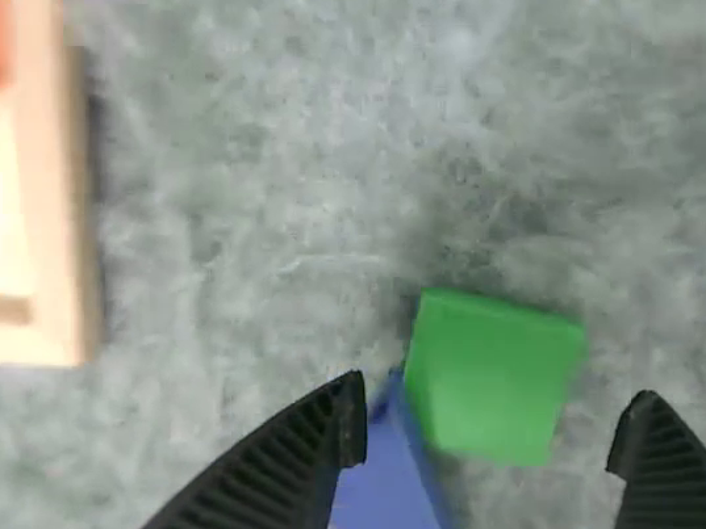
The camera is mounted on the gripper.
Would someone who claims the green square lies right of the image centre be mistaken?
no
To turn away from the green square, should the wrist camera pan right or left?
left
